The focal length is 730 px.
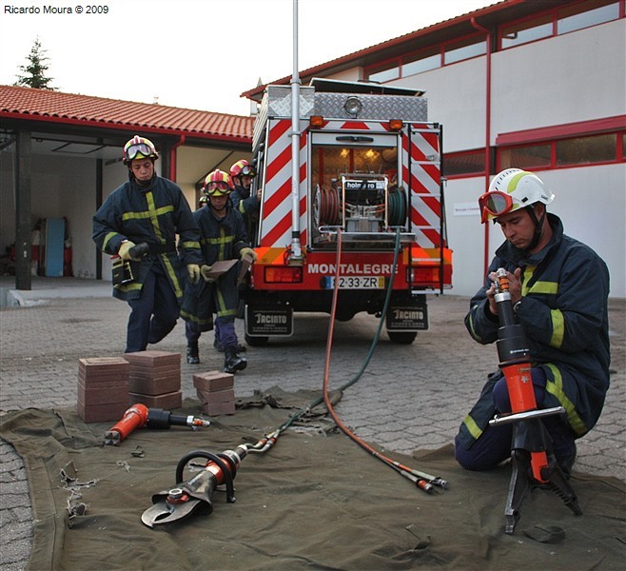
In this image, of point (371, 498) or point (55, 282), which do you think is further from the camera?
point (55, 282)

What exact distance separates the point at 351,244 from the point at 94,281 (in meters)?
17.3

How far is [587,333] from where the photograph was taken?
325cm

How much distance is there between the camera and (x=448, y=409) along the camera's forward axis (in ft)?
17.6

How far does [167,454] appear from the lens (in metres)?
4.05

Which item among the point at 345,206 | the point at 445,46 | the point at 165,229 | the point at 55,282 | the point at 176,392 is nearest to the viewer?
the point at 176,392

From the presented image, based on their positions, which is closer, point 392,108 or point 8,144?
point 392,108

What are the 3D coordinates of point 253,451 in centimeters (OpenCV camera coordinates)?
(-33, 92, 402)

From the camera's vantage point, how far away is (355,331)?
10242mm

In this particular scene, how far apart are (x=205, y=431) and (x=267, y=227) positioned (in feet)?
12.1

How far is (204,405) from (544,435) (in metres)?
2.64

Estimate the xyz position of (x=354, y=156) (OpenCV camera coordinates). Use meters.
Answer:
(0.48, -1.48, 8.40)

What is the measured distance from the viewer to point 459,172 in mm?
17391

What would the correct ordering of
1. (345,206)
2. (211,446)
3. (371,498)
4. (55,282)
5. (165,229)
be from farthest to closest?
(55,282) → (345,206) → (165,229) → (211,446) → (371,498)

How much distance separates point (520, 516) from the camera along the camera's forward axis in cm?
311

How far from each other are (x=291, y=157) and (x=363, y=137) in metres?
0.83

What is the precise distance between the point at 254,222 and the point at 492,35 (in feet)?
33.6

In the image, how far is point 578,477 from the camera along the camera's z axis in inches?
143

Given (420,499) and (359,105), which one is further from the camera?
(359,105)

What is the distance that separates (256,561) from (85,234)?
24.5 meters

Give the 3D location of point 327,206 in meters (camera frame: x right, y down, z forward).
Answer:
(0.15, -0.83, 7.60)

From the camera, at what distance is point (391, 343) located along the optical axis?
29.6ft

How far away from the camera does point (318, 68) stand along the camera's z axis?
21281 mm
